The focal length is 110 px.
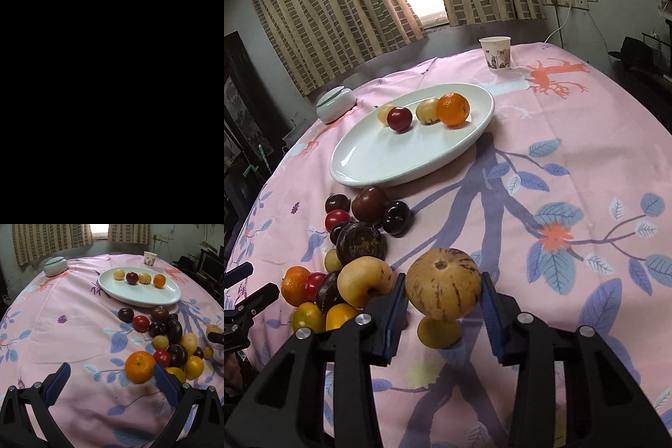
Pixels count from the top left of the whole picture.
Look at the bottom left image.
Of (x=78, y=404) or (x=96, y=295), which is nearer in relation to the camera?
(x=78, y=404)

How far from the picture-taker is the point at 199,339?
0.186 m

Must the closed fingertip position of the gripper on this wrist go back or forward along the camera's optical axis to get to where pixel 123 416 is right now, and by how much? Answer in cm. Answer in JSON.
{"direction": "back", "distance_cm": 2.6}

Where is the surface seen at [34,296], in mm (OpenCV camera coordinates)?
(-297, -150, 304)

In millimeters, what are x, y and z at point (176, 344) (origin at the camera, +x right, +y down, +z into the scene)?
(106, 14, 149)

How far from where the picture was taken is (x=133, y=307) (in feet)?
0.781

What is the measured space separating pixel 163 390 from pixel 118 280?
0.345 meters

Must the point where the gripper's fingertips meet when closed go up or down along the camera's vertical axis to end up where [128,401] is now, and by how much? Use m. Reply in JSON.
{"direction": "down", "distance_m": 0.058}

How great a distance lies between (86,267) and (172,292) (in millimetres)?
417

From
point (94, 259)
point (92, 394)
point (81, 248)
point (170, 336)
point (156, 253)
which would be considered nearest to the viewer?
point (92, 394)

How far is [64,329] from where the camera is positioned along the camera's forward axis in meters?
0.208

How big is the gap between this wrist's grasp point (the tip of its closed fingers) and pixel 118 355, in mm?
42

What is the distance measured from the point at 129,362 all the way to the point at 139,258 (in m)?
0.696

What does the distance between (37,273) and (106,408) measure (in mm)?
1454

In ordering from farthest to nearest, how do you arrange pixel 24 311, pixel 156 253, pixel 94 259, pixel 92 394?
pixel 156 253, pixel 94 259, pixel 24 311, pixel 92 394

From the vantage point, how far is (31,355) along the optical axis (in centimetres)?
16.7

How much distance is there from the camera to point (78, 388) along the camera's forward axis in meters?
0.138

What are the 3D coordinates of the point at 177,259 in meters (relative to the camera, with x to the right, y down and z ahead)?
(0.905, -1.052, 0.957)

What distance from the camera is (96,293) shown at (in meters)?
0.278

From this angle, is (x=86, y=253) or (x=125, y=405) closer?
(x=125, y=405)

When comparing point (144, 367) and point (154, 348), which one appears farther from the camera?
point (154, 348)

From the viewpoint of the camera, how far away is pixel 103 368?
6.24 inches

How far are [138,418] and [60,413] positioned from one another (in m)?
0.108

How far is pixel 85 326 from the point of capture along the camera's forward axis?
211 mm

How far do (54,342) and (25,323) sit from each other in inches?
5.52

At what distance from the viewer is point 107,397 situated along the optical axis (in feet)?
0.426

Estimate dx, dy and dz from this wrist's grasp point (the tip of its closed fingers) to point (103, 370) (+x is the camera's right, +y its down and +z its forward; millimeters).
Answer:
(-12, 21, 26)
